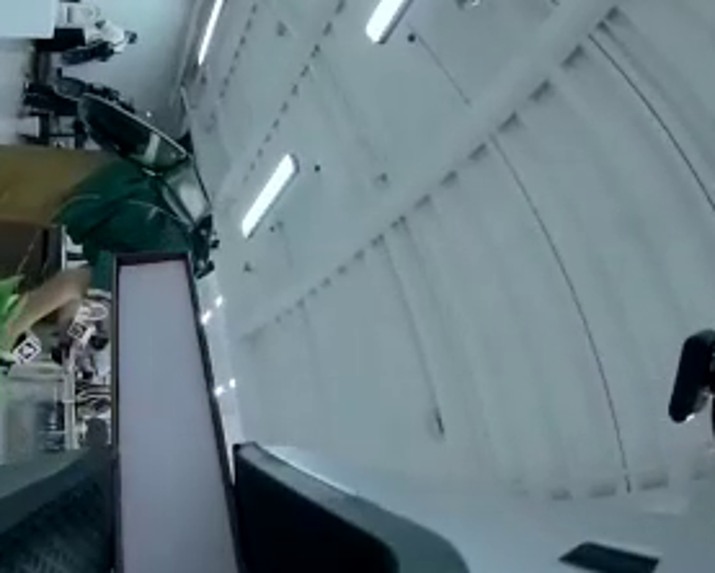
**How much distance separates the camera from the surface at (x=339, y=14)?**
3102 millimeters

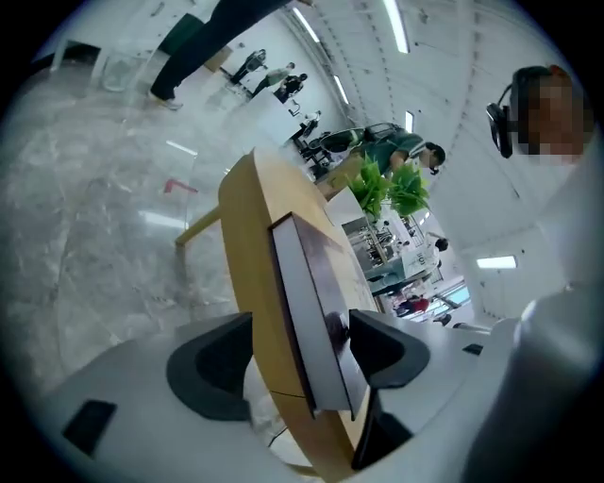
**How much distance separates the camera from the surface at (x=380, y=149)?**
978 millimeters

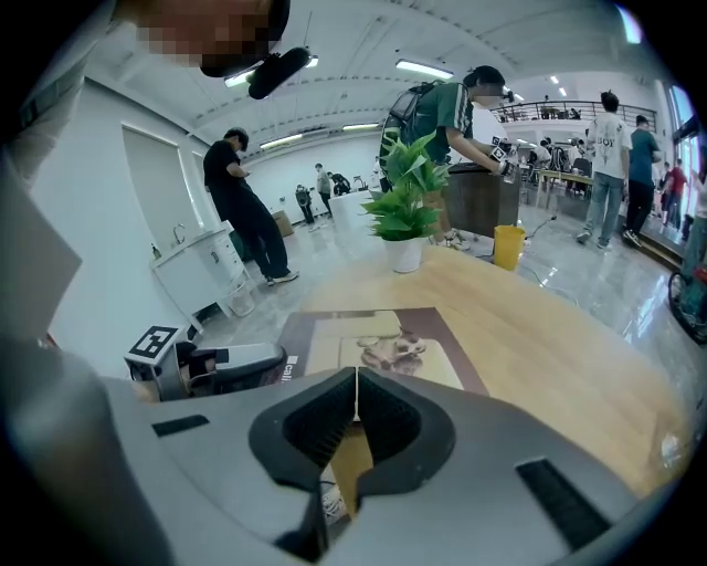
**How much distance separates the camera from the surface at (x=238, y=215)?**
1265 millimeters

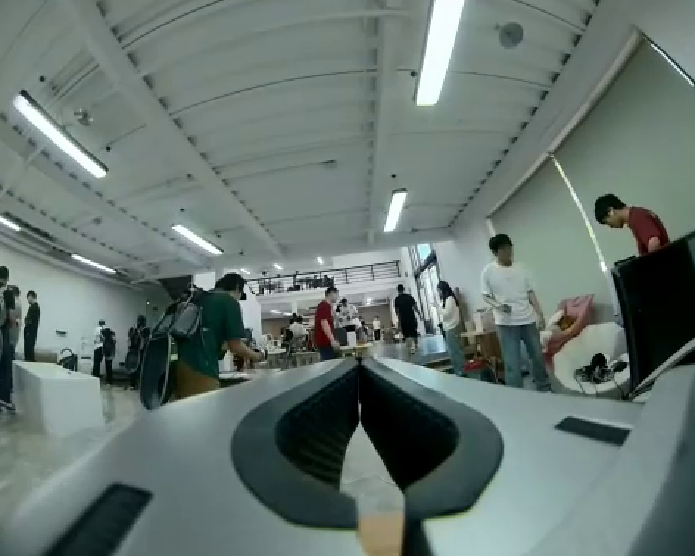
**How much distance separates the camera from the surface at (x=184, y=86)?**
1159 millimeters

